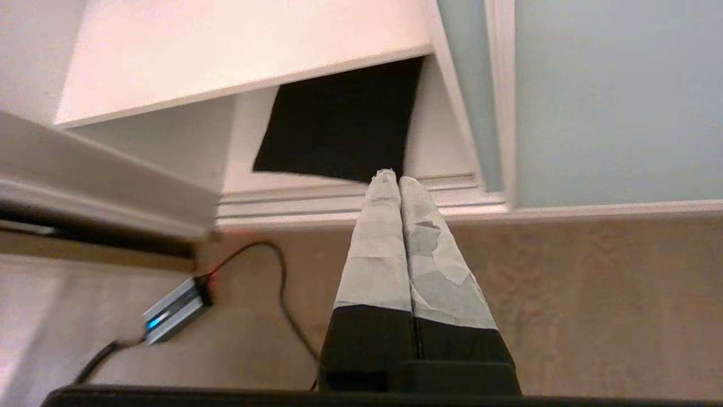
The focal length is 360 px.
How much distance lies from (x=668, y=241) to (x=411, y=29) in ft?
2.407

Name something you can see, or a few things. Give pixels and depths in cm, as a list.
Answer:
- door [610, 102]: 38.0 cm
- cushion [344, 122]: 93.6 cm

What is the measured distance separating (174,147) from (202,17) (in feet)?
1.465

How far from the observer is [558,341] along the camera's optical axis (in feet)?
2.584

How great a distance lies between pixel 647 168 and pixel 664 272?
13.76 inches

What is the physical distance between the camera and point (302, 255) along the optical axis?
3.478 ft

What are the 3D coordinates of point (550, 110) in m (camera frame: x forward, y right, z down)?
(0.398, 0.206, -0.105)

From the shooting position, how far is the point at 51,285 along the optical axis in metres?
1.430

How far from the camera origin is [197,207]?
103.8cm

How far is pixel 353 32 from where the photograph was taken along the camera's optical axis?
48.0 cm

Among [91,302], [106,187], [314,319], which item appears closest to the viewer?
[106,187]

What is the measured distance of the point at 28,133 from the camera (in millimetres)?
672

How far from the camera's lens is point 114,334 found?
4.076 feet

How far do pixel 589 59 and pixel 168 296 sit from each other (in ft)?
4.004

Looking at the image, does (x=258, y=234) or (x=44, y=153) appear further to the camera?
(x=258, y=234)

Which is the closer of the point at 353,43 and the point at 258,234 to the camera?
the point at 353,43

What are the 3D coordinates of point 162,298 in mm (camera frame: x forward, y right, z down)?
(1210, -679, 312)

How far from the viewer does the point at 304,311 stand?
1012mm
